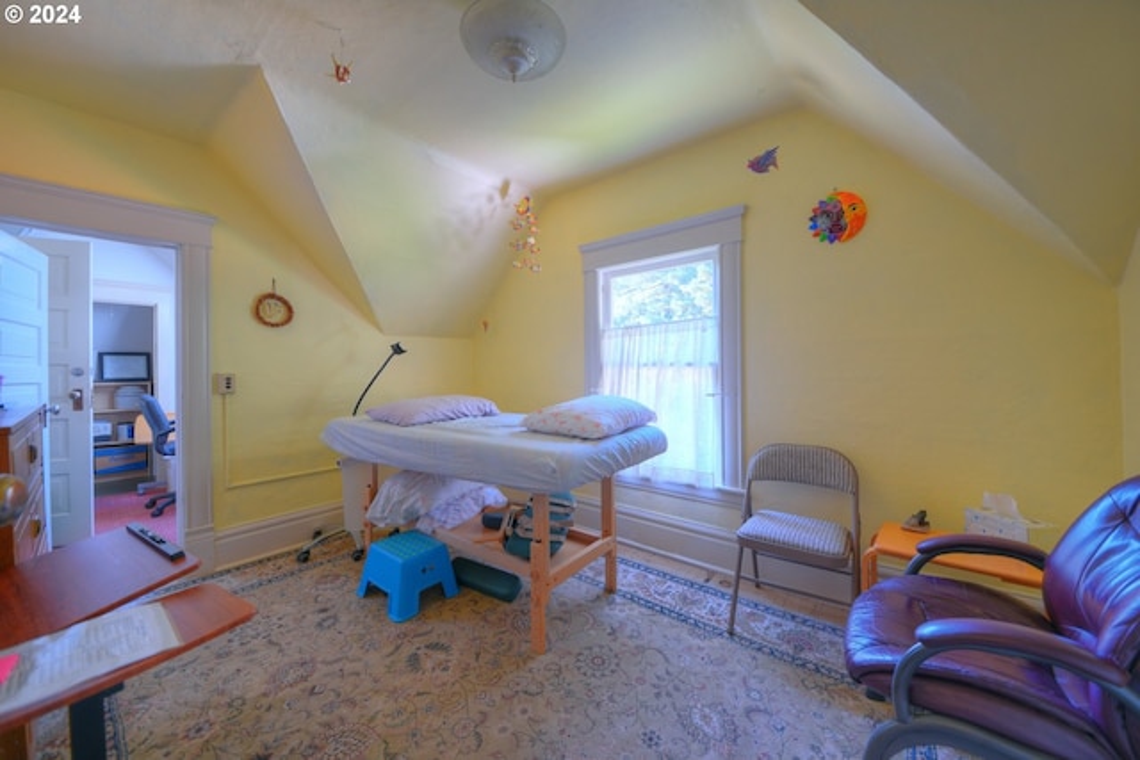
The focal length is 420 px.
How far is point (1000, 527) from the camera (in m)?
1.686
